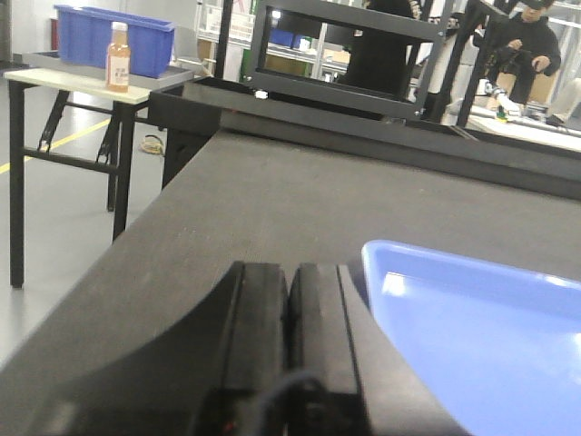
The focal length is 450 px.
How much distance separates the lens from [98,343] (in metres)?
0.313

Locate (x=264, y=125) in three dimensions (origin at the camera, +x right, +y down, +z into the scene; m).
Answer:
(-0.033, -0.155, 0.959)

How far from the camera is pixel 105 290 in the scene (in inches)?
14.84

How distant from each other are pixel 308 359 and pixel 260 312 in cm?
1.5

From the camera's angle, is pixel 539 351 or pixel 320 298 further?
pixel 539 351

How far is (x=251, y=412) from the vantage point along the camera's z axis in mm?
67

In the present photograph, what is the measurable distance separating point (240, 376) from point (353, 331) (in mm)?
25

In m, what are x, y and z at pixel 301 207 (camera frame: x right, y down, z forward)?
(0.032, 0.014, 0.652)

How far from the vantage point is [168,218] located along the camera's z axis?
1.766ft

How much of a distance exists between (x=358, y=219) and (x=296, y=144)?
0.389 m

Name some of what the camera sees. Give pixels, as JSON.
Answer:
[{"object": "pale side counter", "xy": [54, 83]}]

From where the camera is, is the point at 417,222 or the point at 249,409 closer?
the point at 249,409

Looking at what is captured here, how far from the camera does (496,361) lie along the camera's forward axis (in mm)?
384

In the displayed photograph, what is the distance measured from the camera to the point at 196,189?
65.4 cm

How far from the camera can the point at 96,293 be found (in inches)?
14.58

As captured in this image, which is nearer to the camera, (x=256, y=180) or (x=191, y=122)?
(x=256, y=180)

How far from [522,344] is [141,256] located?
14.45 inches

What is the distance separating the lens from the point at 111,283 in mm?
387
